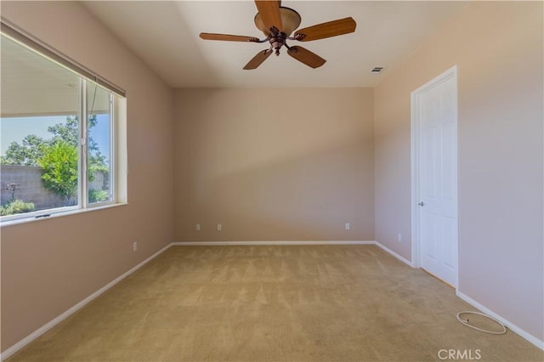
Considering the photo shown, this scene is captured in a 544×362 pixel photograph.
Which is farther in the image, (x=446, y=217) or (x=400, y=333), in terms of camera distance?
(x=446, y=217)

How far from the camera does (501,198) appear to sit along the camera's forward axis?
2.02m

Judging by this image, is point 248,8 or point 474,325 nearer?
point 474,325

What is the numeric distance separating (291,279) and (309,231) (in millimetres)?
1692

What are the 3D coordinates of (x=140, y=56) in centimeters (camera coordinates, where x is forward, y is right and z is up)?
(331, -177, 167)

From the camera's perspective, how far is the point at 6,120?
1.76m

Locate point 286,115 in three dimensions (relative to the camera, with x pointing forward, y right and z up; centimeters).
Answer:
(457, 26, 121)

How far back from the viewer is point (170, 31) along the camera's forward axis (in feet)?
9.02

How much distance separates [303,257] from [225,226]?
1.58 m

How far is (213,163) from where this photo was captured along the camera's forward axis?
4562 mm

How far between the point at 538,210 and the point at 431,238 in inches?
56.4

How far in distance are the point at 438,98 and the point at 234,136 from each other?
10.3 ft

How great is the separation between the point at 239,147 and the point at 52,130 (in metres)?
2.76

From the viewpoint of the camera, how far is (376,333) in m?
1.91

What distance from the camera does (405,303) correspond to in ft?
7.74

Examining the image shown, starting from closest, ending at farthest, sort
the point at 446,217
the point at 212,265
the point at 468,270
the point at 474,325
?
the point at 474,325
the point at 468,270
the point at 446,217
the point at 212,265

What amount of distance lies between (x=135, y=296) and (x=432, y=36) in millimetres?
4328

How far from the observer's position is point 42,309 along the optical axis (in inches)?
75.1

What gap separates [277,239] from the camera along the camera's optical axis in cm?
455

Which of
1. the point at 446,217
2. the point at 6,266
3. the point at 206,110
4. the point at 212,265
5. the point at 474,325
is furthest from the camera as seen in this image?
the point at 206,110

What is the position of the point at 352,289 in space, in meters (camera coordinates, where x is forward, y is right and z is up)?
(2.67, 0.87, -1.17)

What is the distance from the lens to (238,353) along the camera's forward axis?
1.70 meters

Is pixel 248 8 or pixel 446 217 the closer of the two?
pixel 248 8
